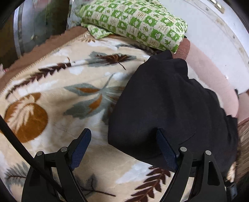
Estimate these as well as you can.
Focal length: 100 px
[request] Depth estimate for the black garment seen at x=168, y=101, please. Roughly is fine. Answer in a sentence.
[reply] The black garment seen at x=168, y=101 sits about 13 centimeters away.
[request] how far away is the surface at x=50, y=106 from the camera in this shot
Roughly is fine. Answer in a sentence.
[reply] I'd say 13 centimeters.
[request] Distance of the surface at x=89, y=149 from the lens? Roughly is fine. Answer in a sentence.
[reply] I'd estimate 13 centimeters.
